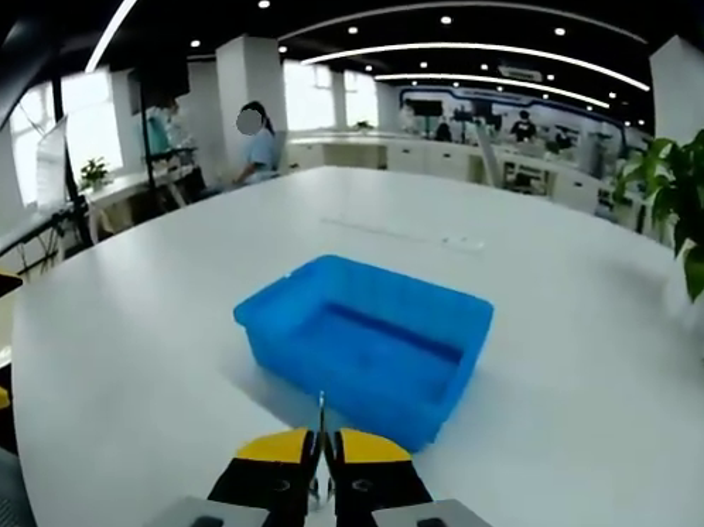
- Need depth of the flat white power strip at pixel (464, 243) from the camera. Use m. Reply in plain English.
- Depth: 0.464 metres.
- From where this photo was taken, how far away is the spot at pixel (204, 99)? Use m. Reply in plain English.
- Looks like 3.504 metres.
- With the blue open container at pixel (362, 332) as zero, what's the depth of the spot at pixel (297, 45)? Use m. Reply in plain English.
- The spot at pixel (297, 45) is 3.577 metres farther back.
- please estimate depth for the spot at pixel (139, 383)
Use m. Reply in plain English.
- I'd say 0.198 metres.
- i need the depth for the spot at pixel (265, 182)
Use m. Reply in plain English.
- Around 0.946 metres.
